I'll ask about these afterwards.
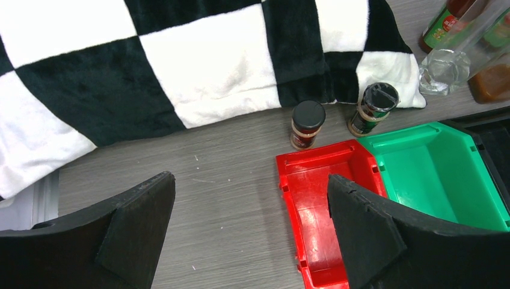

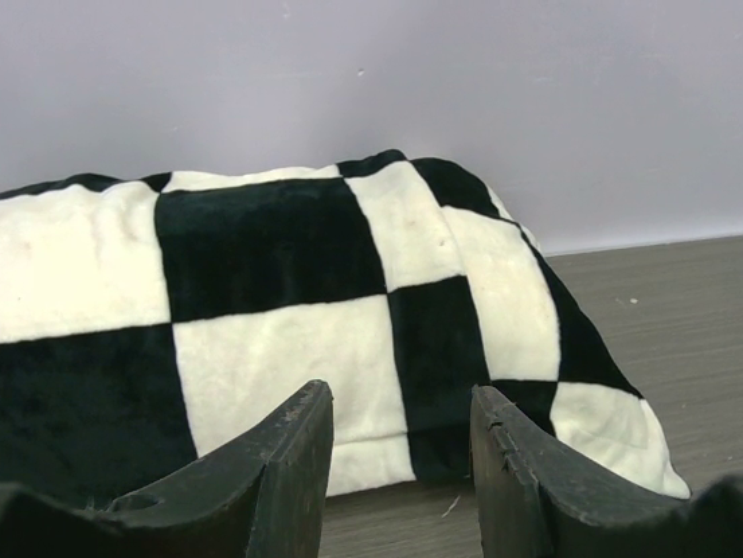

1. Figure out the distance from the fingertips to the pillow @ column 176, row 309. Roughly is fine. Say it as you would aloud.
Twenty-eight centimetres.
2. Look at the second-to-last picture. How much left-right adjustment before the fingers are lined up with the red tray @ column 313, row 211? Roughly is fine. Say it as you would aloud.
Right: nine centimetres.
